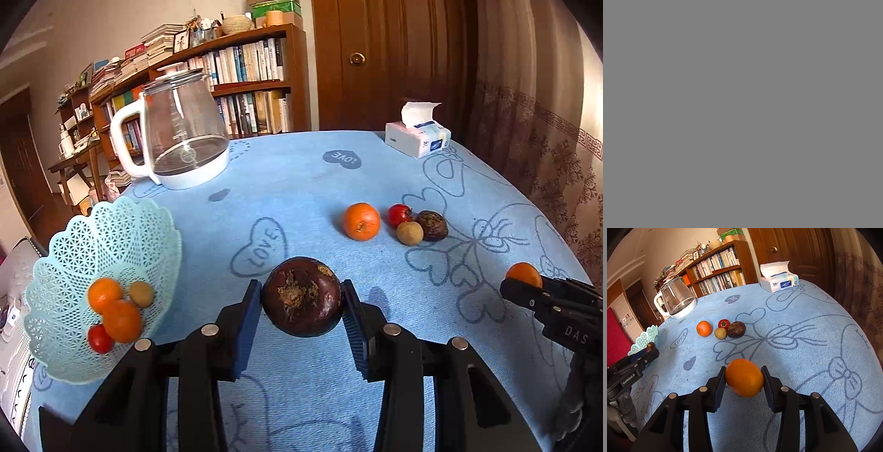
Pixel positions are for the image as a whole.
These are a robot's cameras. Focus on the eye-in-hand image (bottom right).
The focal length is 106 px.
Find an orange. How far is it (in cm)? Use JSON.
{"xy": [744, 377], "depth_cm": 9.5}
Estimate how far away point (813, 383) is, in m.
0.11
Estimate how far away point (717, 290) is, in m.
1.19
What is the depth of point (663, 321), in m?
2.45
